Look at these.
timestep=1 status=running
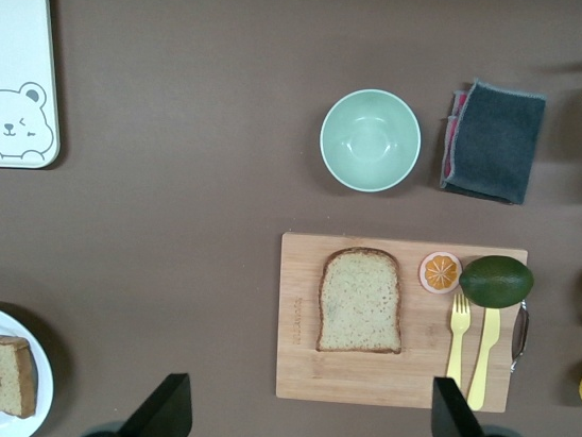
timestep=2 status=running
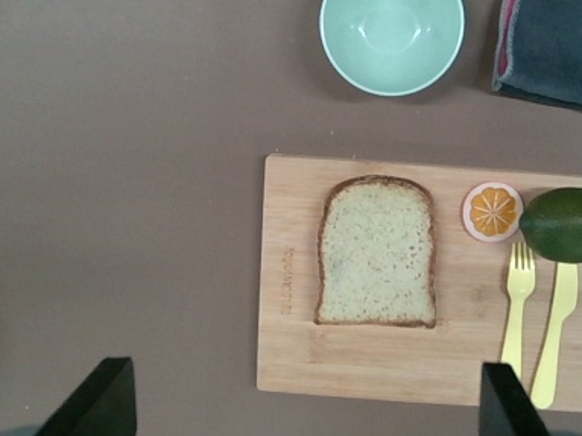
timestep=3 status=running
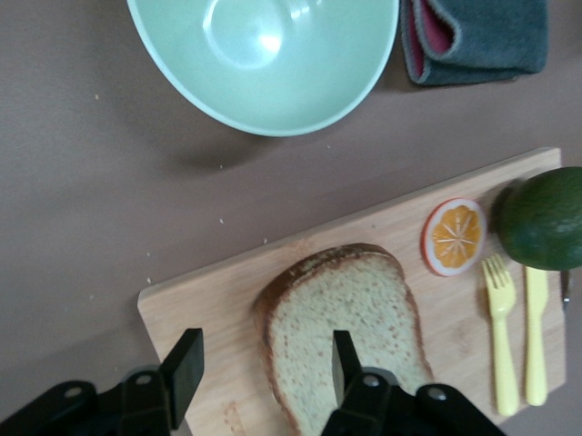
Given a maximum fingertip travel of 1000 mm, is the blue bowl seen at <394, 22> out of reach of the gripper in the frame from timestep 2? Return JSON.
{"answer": false}

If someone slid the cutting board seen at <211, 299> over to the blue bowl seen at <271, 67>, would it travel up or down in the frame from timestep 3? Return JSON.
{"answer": "up"}

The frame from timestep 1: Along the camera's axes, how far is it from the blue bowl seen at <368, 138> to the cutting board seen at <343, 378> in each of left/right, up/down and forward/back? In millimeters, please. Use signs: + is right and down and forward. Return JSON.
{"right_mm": -33, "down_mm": 329, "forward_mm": 50}

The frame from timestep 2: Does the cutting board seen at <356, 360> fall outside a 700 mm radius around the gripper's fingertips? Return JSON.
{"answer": false}

